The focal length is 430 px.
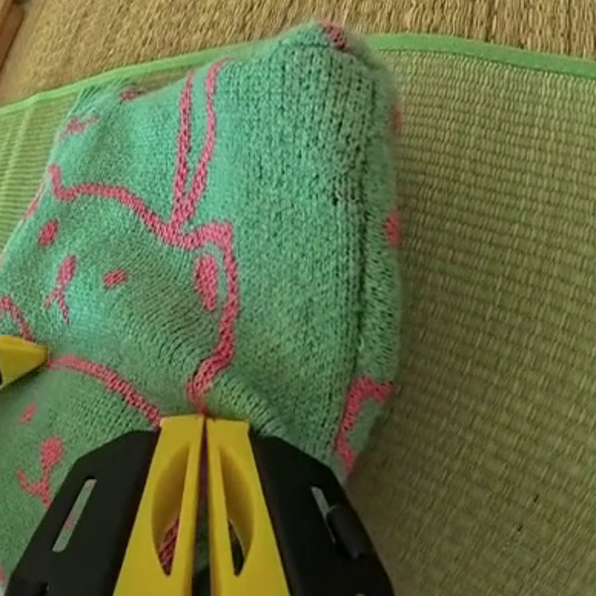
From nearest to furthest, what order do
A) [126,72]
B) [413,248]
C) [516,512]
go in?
[516,512]
[413,248]
[126,72]

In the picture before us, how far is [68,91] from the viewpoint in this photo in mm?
504

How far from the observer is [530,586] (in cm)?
17.6

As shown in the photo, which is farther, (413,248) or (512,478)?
(413,248)

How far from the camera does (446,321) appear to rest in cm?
24.3

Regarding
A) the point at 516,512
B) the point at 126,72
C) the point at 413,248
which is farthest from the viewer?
the point at 126,72

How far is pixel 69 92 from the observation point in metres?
0.502

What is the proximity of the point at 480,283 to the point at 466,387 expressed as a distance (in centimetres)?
5.8

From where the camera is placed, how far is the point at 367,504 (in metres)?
0.230

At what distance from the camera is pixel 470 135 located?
0.863 ft

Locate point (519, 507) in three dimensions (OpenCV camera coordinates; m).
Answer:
(0.121, 0.097, 0.194)

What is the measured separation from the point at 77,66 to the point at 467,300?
56.4 centimetres

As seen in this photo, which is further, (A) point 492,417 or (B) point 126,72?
(B) point 126,72

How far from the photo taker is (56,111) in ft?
1.664

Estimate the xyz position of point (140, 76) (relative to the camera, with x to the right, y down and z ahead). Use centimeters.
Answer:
(-15.2, -24.8, 42.9)

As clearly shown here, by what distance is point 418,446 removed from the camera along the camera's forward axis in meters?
0.229

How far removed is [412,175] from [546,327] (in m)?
0.120

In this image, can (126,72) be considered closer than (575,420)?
No

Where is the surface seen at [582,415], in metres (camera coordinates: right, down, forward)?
(0.148, 0.047, 0.193)

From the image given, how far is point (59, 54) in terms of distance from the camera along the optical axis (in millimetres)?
555

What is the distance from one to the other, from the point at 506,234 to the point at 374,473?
156mm

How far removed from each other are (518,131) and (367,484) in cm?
23.2

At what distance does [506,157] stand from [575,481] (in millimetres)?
182
